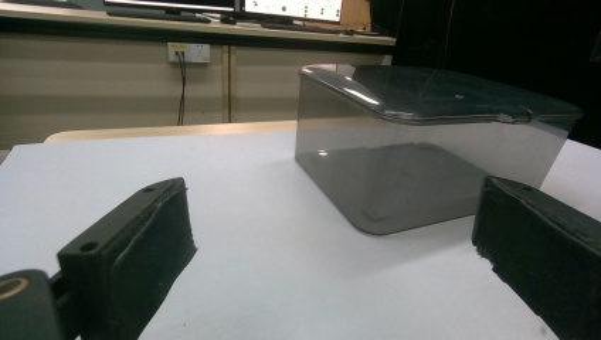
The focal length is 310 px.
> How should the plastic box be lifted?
Gently, supporting its base rather than the lid.
> Please identify which of pixel x=506, y=166 and pixel x=261, y=247 is nearest the camera.
Pixel x=261, y=247 is in front.
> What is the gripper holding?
The gripper is open and isn't holding anything.
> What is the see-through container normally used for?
It is normally used for storing things while keeping them covered.
> Estimate how far from the lens the box at x=424, y=162 is.
Somewhere near 22.4 cm.
